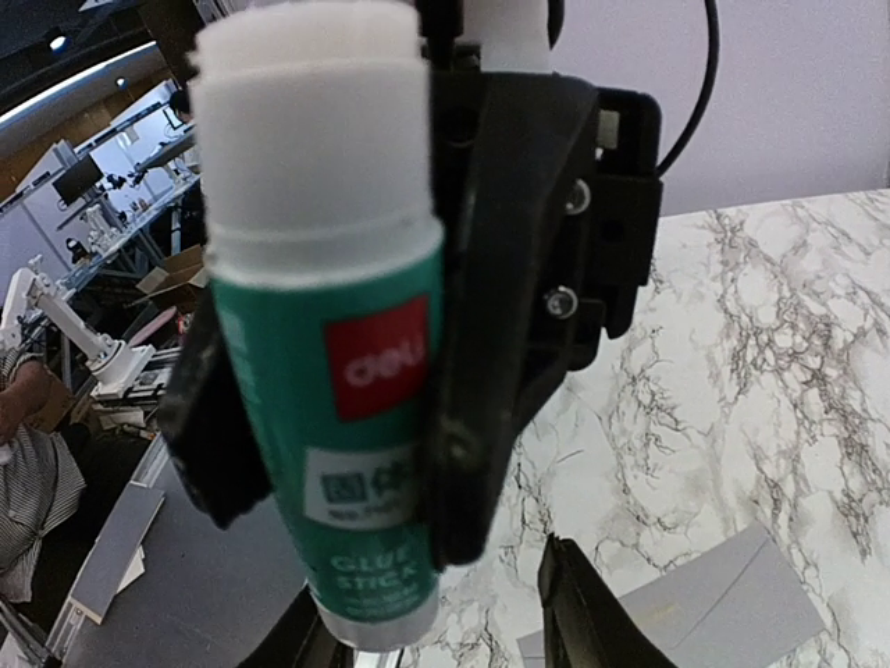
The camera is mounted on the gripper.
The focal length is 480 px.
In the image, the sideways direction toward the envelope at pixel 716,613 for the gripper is right.
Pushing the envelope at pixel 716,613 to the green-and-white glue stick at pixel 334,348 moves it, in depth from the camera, closer
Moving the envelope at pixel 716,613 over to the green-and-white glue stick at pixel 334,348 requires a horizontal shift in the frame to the left.
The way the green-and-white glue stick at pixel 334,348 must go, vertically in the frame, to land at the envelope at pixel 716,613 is down.
